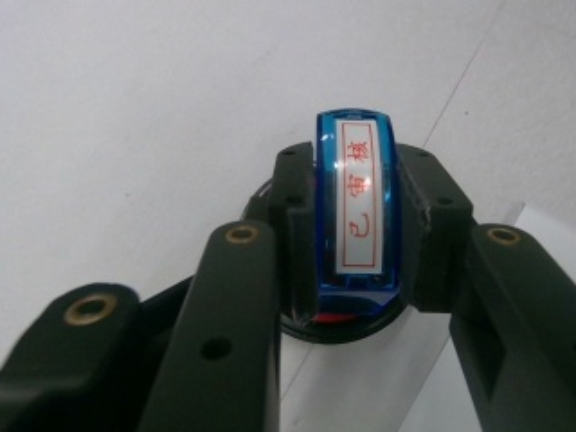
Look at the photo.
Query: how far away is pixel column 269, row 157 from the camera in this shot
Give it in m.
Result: 0.169 metres
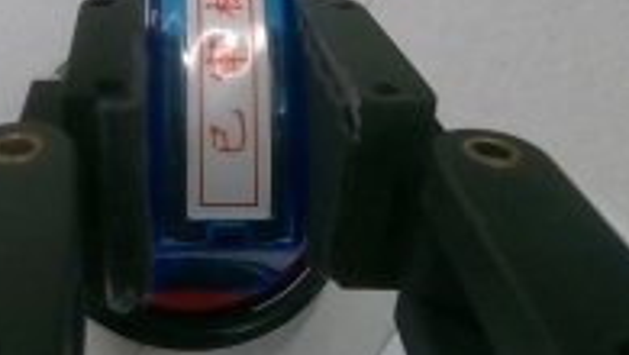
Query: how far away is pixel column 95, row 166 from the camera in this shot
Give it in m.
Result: 0.080 metres
